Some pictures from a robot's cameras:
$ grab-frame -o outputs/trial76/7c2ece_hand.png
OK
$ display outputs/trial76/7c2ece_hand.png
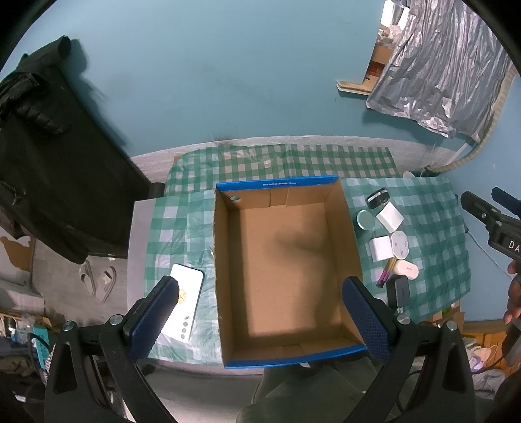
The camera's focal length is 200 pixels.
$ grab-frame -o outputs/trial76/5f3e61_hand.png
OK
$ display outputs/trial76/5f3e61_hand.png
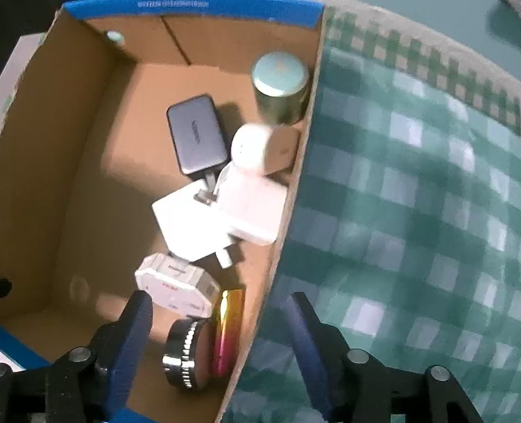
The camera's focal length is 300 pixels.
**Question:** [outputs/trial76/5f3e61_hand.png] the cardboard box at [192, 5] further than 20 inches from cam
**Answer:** Nope

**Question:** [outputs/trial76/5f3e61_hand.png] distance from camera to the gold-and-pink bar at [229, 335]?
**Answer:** That's 9.2 inches.

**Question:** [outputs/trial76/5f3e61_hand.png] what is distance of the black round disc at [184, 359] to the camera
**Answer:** The black round disc at [184, 359] sits about 7.6 inches away.

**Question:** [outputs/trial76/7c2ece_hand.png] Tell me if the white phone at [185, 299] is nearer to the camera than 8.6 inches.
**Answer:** Nope

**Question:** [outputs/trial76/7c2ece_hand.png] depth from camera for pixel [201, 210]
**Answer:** It's about 17.7 inches away.

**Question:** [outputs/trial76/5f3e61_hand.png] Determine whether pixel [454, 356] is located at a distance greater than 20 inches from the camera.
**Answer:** Nope

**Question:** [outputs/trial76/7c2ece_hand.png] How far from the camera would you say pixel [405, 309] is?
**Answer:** About 13.5 inches.

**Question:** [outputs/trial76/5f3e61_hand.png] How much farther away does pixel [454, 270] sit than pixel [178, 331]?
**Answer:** 1.4 inches behind.

